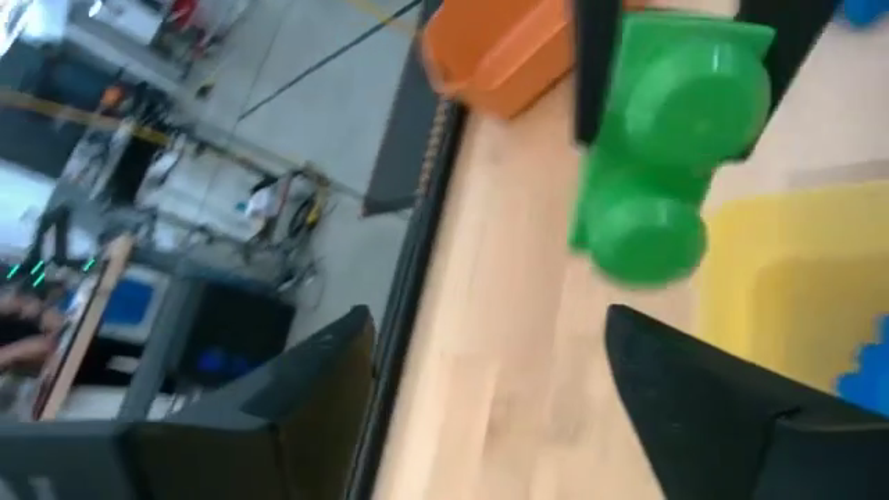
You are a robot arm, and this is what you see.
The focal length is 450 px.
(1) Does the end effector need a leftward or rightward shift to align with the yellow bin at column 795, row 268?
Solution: right
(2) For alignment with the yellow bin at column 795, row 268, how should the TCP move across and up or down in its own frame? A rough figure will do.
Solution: 18 cm right, 4 cm down
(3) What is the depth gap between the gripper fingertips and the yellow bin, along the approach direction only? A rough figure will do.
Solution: approx. 13 cm
